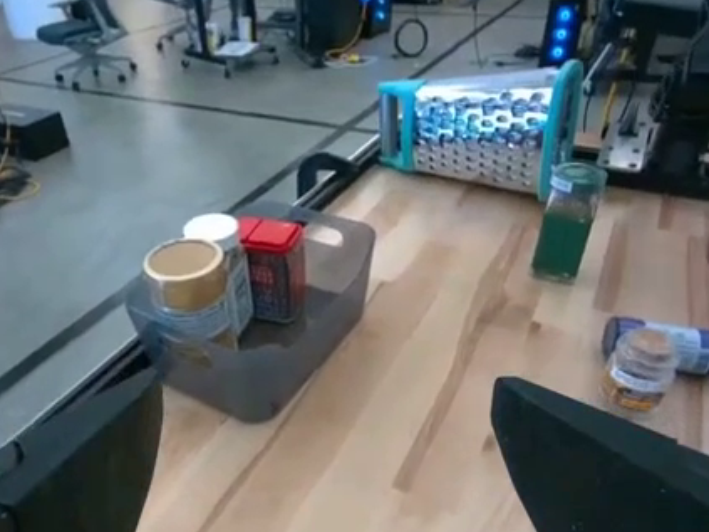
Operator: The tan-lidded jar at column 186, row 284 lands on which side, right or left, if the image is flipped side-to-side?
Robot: right
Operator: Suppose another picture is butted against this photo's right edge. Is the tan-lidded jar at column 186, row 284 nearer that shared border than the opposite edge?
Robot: no
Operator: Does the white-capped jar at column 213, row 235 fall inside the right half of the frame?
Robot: no
